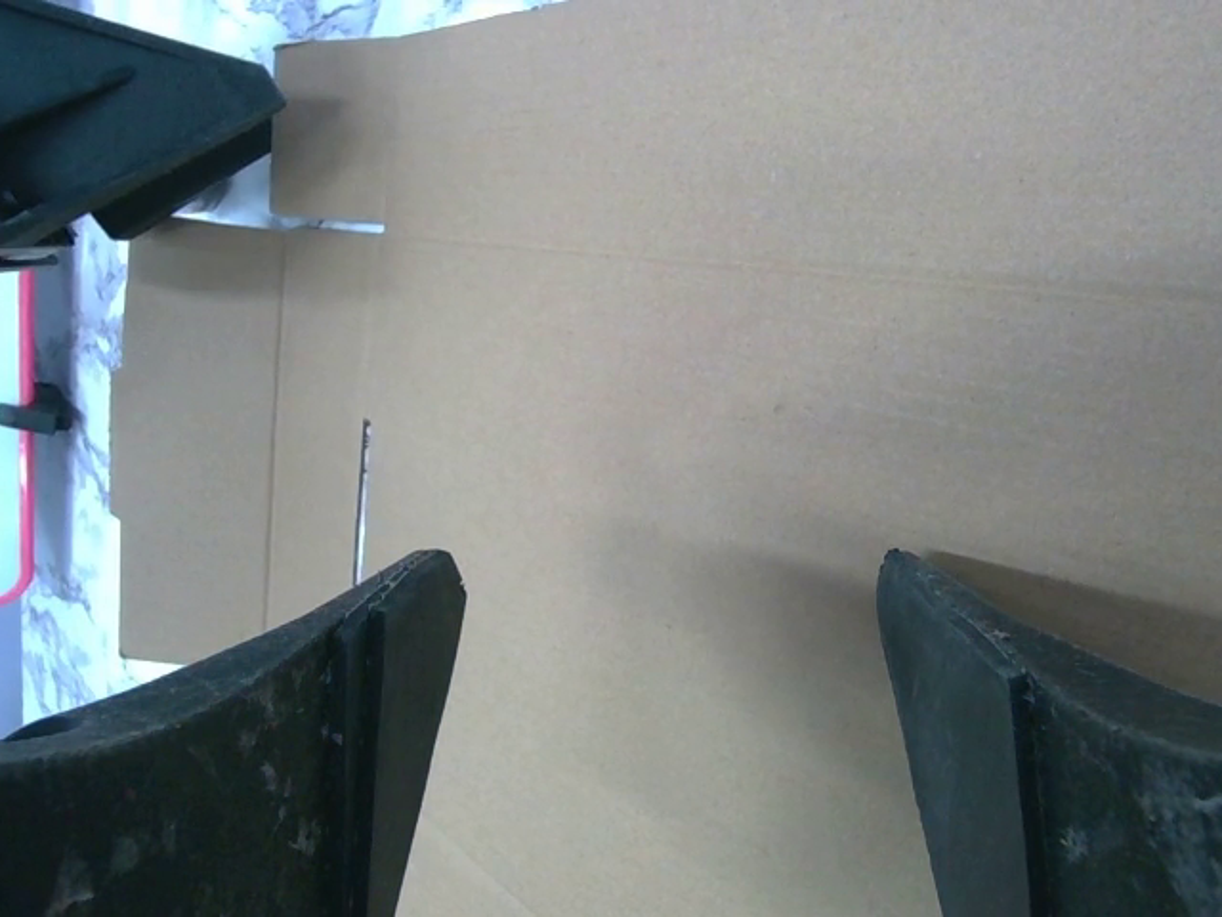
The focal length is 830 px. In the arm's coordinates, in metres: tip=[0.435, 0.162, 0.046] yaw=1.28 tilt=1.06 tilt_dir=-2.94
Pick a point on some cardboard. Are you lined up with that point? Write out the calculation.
Cardboard: pixel (844, 277)
Spot straight below the gripper: (768, 554)
Offset right in the image ≈ 0.020 m
Offset up in the image ≈ 0.054 m
Image right, in the arm's axes = (cos(yaw), sin(yaw)) = (cos(1.28), sin(1.28)) = (0.287, 0.958)
Image up, in the arm's axes = (-sin(yaw), cos(yaw)) = (-0.958, 0.287)
Move = offset right · image right + offset up · image up = 0.020 · (0.287, 0.958) + 0.054 · (-0.958, 0.287) = (-0.046, 0.035) m
Target = tip + move = (0.435, 0.162) + (-0.046, 0.035) = (0.389, 0.197) m
Distance to move = √((-0.046)² + 0.035²) = 0.058 m
Lined up (within 0.02 m)? 0.058 ≥ 0.02, so no
